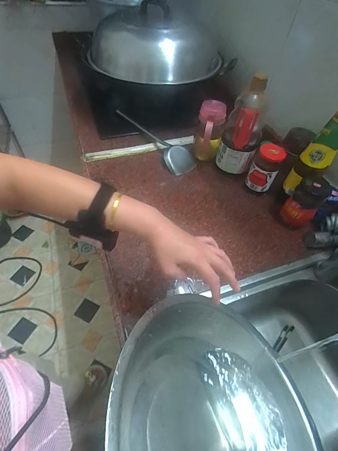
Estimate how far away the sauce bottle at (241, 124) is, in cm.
65.2
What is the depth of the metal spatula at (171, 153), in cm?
79.4
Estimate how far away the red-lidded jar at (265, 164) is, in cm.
64.8
